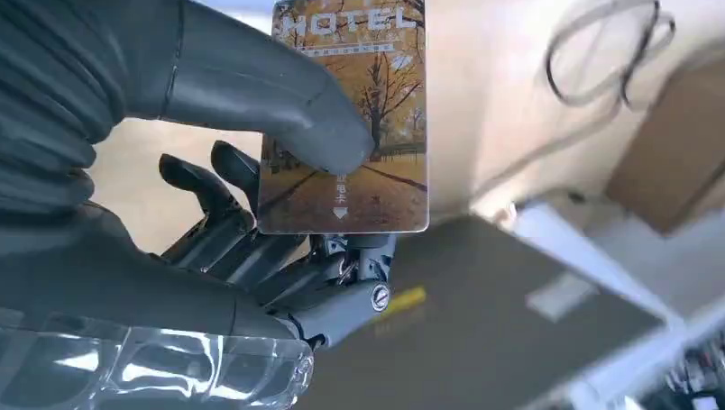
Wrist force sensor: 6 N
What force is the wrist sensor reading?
The wrist force sensor reads 6 N.

Quick one: depth of the surface at (x=407, y=303) (centimeters)? Number only.
42.2

Need depth of the card @ (x=388, y=192) from the camera. (Unit: centimeters) Number only.
12.2

the depth at the surface at (x=368, y=215) (centimeters)? Number only.
12.3

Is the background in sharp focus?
No, it's blurry.

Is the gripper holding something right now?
Yes, it is.

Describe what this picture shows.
A dark robotic hand holds a hotel card printed with autumn trees above a blurry scene with a large dark grey surface, a black cable and a brown box-like object.

